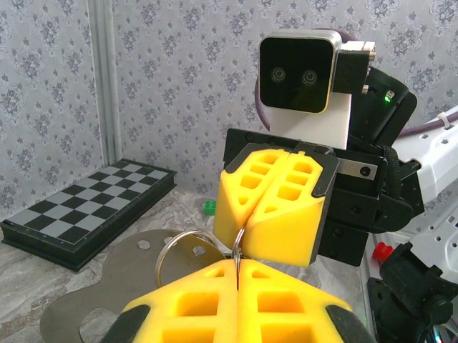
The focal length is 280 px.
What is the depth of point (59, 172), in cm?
72.0
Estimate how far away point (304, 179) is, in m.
0.135
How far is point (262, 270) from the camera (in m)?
0.081
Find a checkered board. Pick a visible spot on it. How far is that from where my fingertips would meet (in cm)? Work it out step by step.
Where the fingertips would meet: pixel (236, 277), depth ≈ 9.3 cm
Checkered board: pixel (86, 214), depth ≈ 56.3 cm
Ahead = object depth - fingertip depth = 56.3 - 9.3 = 47.0 cm
Right of the fingertips ≈ -29.5 cm
Down from the fingertips ≈ 5.1 cm
Total distance = √(ahead² + right² + down²) = √(47.0² + (-29.5)² + 5.1²) = 55.7 cm
